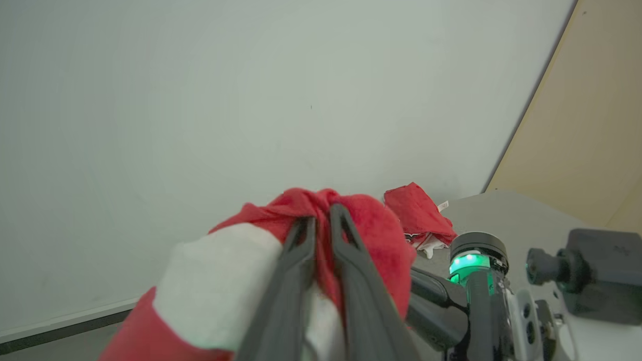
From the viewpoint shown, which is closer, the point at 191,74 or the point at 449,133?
the point at 191,74

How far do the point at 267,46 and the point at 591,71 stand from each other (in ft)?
4.825

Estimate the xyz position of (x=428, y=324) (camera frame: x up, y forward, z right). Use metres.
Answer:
(-0.093, 0.158, 0.070)

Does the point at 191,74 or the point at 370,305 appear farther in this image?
the point at 191,74

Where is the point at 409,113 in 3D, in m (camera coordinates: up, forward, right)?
(0.245, 0.946, 0.326)

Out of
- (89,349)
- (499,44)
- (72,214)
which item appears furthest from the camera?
(499,44)

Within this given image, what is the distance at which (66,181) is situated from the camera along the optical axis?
470 millimetres

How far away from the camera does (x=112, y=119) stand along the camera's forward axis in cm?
47.6

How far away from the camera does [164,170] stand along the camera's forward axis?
566mm

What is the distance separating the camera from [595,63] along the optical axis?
109.5 centimetres

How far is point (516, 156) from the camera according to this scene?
140.6 centimetres

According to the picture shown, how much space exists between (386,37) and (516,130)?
1308 millimetres

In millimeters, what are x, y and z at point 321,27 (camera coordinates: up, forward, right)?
(373, 629, 2)

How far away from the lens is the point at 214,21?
503 millimetres

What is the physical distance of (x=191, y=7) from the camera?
0.474 meters

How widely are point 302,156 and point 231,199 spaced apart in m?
0.239

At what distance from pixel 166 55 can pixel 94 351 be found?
70.5 centimetres

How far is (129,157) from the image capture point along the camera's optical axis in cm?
51.6

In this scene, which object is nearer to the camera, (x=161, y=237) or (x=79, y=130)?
(x=79, y=130)

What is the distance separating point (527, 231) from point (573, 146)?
2.760 ft

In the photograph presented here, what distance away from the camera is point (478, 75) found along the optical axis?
3.528 feet

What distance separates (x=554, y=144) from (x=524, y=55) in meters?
0.467

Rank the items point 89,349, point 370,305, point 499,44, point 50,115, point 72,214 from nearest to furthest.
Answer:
point 370,305 → point 50,115 → point 72,214 → point 89,349 → point 499,44
